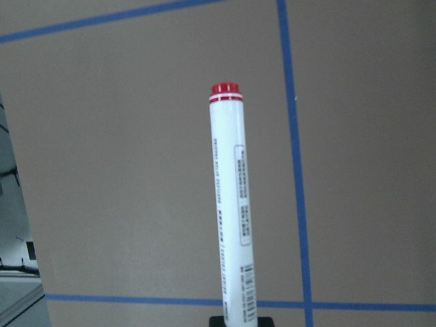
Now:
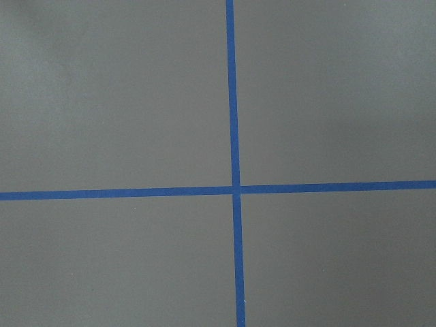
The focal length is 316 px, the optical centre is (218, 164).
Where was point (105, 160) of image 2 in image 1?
out of view
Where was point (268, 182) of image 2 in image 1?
out of view
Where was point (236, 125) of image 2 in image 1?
out of view
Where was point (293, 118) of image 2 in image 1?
out of view
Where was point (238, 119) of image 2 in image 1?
out of view
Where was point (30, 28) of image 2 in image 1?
out of view
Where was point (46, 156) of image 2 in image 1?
out of view
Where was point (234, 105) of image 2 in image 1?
out of view
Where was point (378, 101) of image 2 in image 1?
out of view
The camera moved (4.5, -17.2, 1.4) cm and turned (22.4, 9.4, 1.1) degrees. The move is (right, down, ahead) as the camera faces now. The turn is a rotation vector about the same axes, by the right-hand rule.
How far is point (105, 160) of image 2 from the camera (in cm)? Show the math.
Same point in image 1: out of view, so can't triangulate
Estimated depth ≈ 40.2 cm
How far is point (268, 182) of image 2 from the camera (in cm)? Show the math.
Same point in image 1: out of view, so can't triangulate
Estimated depth ≈ 39.3 cm
